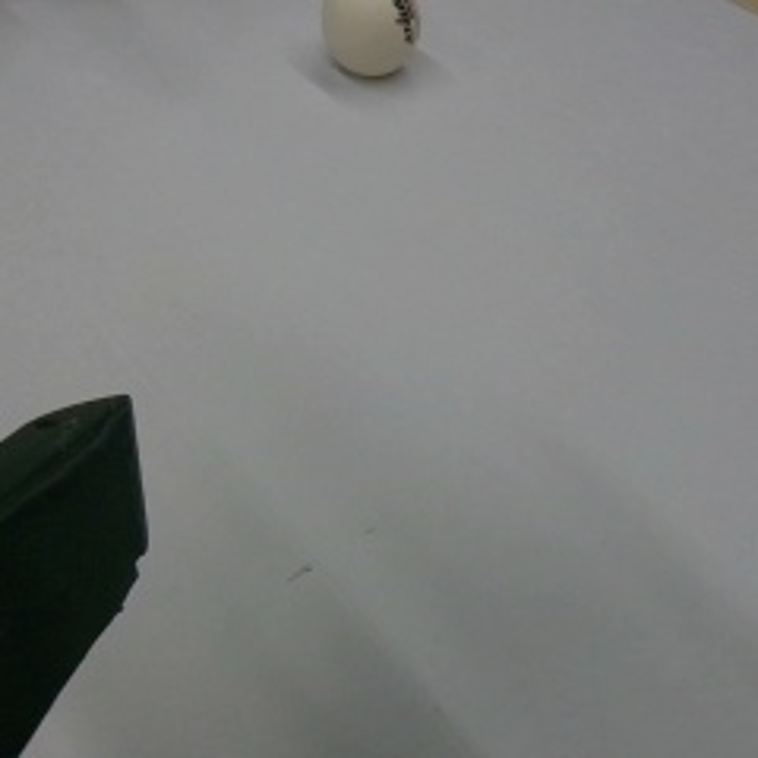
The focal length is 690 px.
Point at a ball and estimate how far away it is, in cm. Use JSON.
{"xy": [371, 33], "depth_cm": 26.1}
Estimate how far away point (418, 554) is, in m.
0.165
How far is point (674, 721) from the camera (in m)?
0.150
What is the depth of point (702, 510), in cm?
18.2
